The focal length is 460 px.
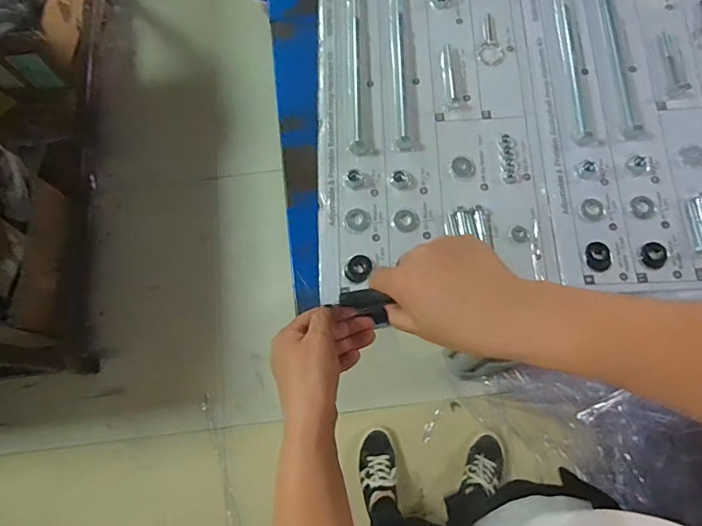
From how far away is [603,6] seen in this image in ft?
1.84

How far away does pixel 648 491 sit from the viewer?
1277 millimetres

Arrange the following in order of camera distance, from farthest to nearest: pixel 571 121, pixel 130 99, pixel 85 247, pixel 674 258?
pixel 130 99
pixel 85 247
pixel 571 121
pixel 674 258

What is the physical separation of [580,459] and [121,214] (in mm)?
1723

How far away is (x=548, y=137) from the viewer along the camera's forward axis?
1.700 ft

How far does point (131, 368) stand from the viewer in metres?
1.60

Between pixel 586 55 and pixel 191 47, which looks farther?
pixel 191 47

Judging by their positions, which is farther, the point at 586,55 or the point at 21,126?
the point at 21,126

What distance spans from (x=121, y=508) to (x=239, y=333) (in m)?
0.80

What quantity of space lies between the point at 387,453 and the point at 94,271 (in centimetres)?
113.9

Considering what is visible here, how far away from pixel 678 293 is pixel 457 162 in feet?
0.85

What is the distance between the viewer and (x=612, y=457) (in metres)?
1.33

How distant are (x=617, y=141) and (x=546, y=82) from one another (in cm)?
10.5

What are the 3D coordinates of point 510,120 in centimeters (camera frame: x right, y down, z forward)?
(18.2, -16.2, 52.3)

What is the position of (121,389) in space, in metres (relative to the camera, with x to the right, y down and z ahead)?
(-0.786, 0.433, 1.592)

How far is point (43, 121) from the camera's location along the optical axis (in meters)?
1.99

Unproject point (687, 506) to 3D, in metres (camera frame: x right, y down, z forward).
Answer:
(0.929, 0.672, 1.250)

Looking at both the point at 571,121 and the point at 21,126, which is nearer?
the point at 571,121

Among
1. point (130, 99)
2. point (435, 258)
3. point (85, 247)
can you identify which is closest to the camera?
point (435, 258)

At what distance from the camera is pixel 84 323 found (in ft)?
5.04

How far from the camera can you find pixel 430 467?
1377mm

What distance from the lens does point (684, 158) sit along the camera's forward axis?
50.2 cm

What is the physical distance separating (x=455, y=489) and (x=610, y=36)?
4.079 feet
